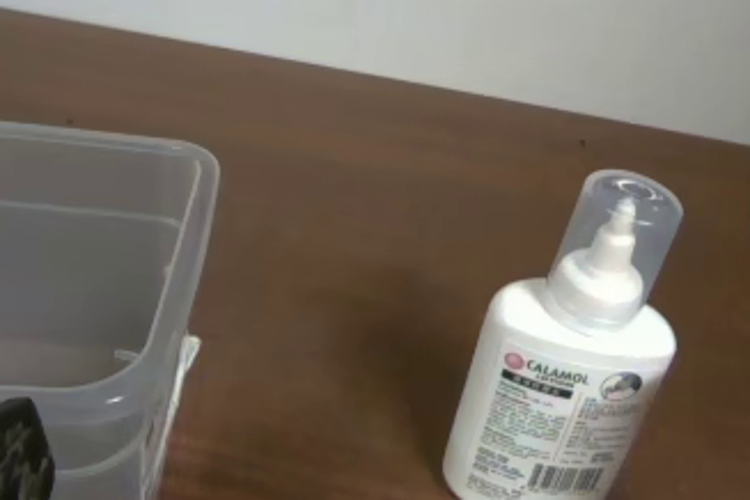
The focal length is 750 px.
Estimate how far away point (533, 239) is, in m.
0.45
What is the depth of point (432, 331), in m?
0.37
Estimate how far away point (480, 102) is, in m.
0.62
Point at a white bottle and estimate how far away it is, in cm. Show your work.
Location: (576, 345)
Opposite edges: (489, 309), (655, 387)
Span in the image = √((655 − 489)² + (387 − 309)²) = 183 px
True span ≈ 6.2 cm
Depth = focal length × true span / span in the image = 750 × 6.2 / 183 = 25.4 cm
